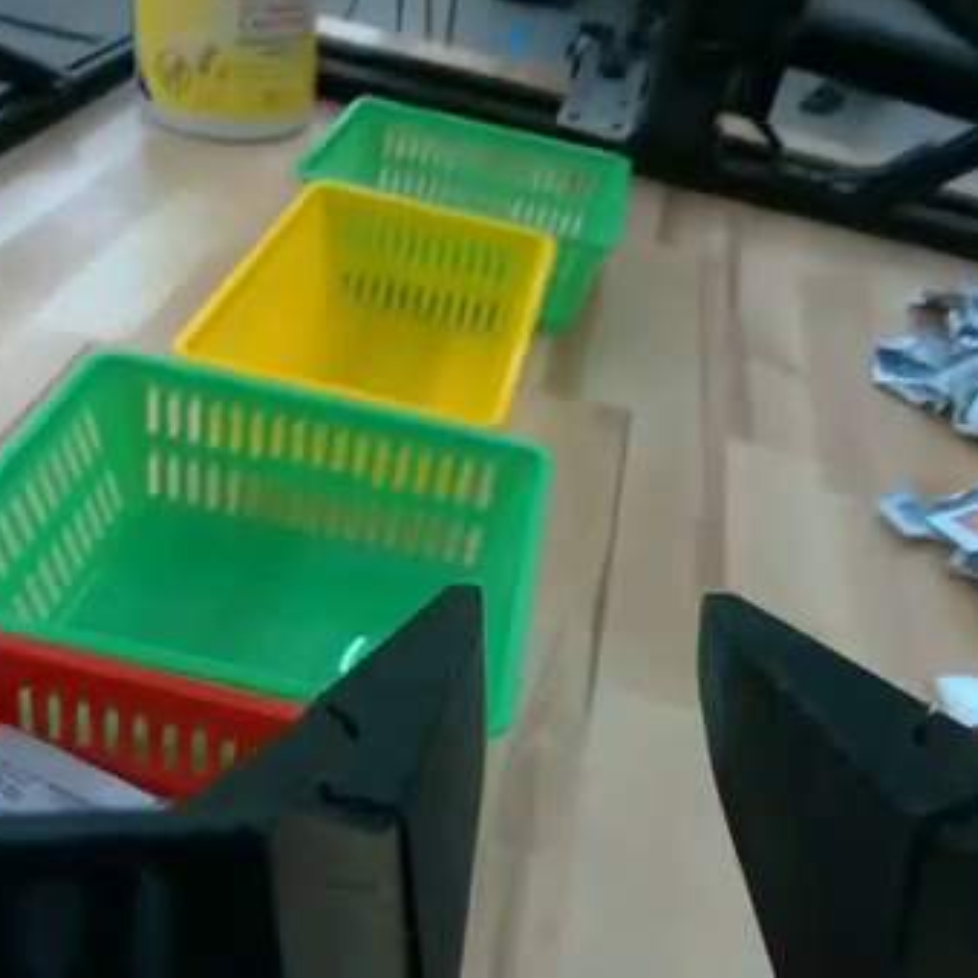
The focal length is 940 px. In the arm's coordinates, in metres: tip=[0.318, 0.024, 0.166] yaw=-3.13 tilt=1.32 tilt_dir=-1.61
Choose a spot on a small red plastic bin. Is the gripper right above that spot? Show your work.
Small red plastic bin: at (160, 728)
Going straight down, the gripper lands: below the image
Offset right in the image ≈ -0.074 m
Offset up in the image ≈ 0.065 m
Image right, in the arm's axes = (cos(yaw), sin(yaw)) = (cos(-3.13), sin(-3.13)) = (-1.000, -0.012)
Image up, in the arm's axes = (-sin(yaw), cos(yaw)) = (0.012, -1.000)
Move = offset right * image right + offset up * image up = -0.074 * (-1.000, -0.012) + 0.065 * (0.012, -1.000) = (0.075, -0.064) m
Target = tip + move = (0.318, 0.024) + (0.075, -0.064) = (0.393, -0.040) m
Length of the move = sqrt(0.075^2 + (-0.064)^2) = 0.099 m
Lined up (within 0.02 m)? 0.099 >= 0.02, so no
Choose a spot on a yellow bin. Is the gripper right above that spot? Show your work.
Yellow bin: at (379, 301)
Going straight down, the gripper lands: below the image
Offset right in the image ≈ -0.056 m
Offset up in the image ≈ 0.329 m
Image right, in the arm's axes = (cos(yaw), sin(yaw)) = (cos(-3.13), sin(-3.13)) = (-1.000, -0.012)
Image up, in the arm's axes = (-sin(yaw), cos(yaw)) = (0.012, -1.000)
Move = offset right * image right + offset up * image up = -0.056 * (-1.000, -0.012) + 0.329 * (0.012, -1.000) = (0.060, -0.328) m
Target = tip + move = (0.318, 0.024) + (0.060, -0.328) = (0.378, -0.304) m
Length of the move = sqrt(0.060^2 + (-0.328)^2) = 0.333 m
Lined up (within 0.02 m)? 0.333 >= 0.02, so no
